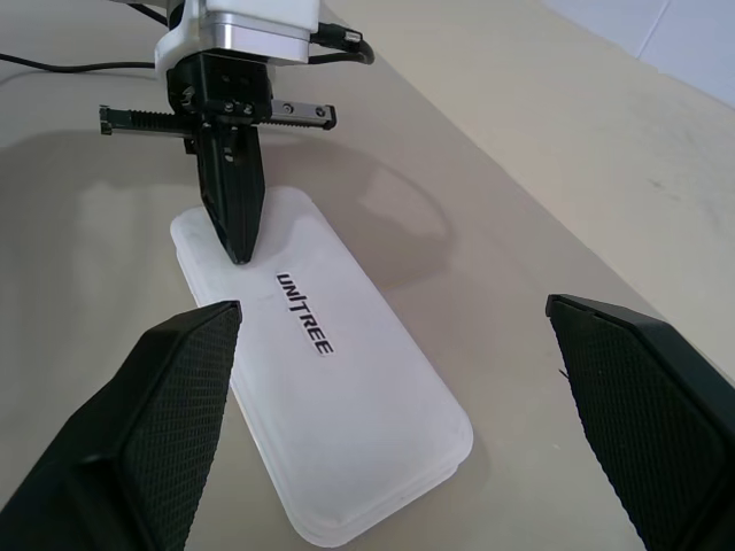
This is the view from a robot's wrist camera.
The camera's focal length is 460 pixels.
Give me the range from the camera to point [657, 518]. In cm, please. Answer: Estimated at 6.6 cm.
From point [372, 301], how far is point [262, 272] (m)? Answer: Best guess: 0.064 m.
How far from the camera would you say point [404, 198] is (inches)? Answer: Its depth is about 13.3 in.
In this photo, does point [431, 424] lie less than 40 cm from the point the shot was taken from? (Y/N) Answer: Y.
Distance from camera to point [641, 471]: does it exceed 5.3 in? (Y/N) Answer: N.
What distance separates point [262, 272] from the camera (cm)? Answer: Depth: 25.7 cm.
